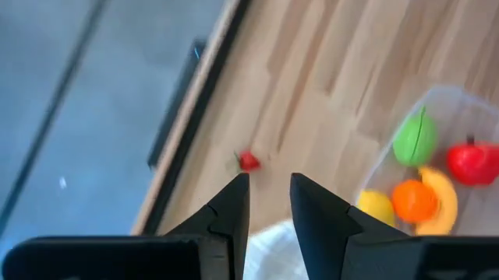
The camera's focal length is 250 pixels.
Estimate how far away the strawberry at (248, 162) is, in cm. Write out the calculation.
True span: about 3.4 cm
Edges: (245, 151), (251, 171)
Span in the image = sqrt((251 - 245)^2 + (171 - 151)^2) = 21 px
Depth = focal length * true span / span in the image = 250 * 3.4 / 21 = 40.5 cm
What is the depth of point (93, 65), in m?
1.587
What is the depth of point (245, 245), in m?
0.092
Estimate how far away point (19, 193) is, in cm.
159.2
